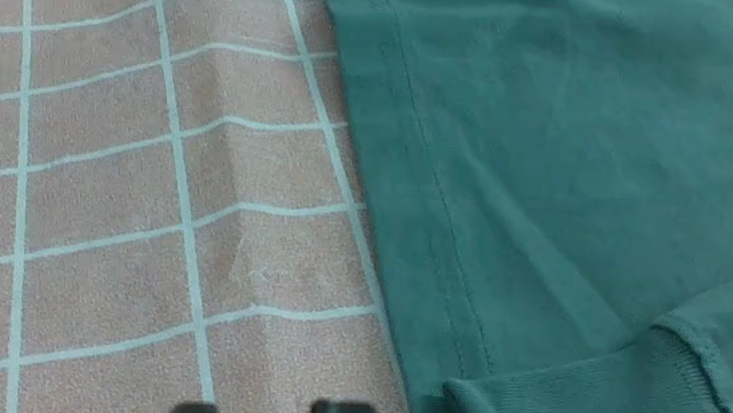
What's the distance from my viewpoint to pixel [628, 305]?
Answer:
Depth: 12.4 inches.
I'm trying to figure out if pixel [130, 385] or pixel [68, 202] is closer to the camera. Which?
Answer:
pixel [130, 385]
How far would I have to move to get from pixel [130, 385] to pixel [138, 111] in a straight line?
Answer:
It comes to 4.4 inches.
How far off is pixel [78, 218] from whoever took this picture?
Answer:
Close to 13.4 inches.
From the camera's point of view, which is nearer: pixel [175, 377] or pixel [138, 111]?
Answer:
Looks like pixel [175, 377].
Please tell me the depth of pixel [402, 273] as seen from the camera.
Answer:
Close to 12.6 inches.
